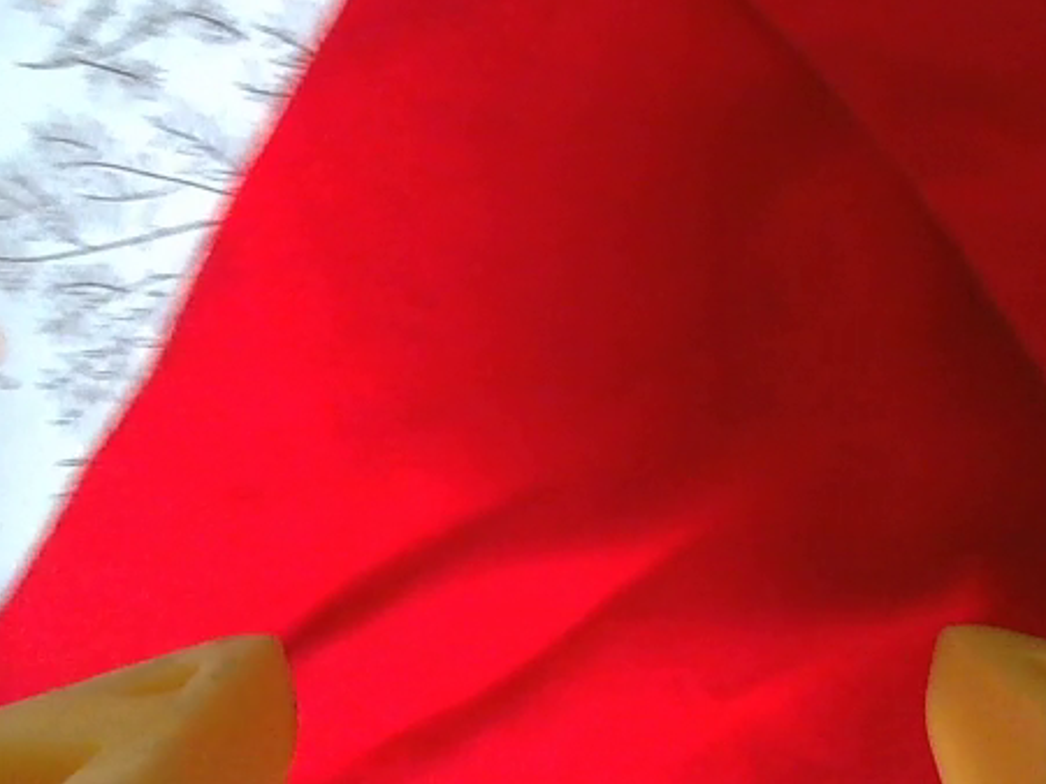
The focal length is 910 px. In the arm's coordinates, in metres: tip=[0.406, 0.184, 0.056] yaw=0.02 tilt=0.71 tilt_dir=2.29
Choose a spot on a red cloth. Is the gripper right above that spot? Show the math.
Red cloth: pixel (766, 260)
Where the gripper would land: (752, 597)
Offset right in the image: about 0.004 m
Offset up in the image: about 0.048 m
Image right, in the arm's axes = (cos(yaw), sin(yaw)) = (cos(0.02), sin(0.02)) = (1.000, 0.020)
Image up, in the arm's axes = (-sin(yaw), cos(yaw)) = (-0.020, 1.000)
Move = offset right * image right + offset up * image up = 0.004 * (1.000, 0.020) + 0.048 * (-0.020, 1.000) = (0.003, 0.048) m
Target = tip + move = (0.406, 0.184) + (0.003, 0.048) = (0.409, 0.232) m
Length of the move = sqrt(0.003^2 + 0.048^2) = 0.048 m
Lined up (within 0.02 m)? 0.048 >= 0.02, so no
